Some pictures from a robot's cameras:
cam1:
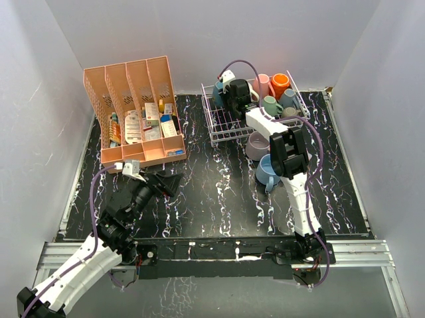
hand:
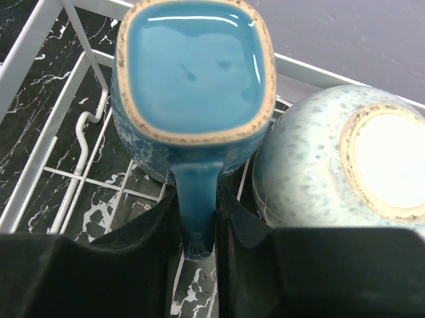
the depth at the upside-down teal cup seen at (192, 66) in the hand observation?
3.5 inches.
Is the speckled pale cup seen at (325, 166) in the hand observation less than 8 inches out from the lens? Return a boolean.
True
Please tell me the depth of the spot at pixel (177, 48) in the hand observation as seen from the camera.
3.5 inches.
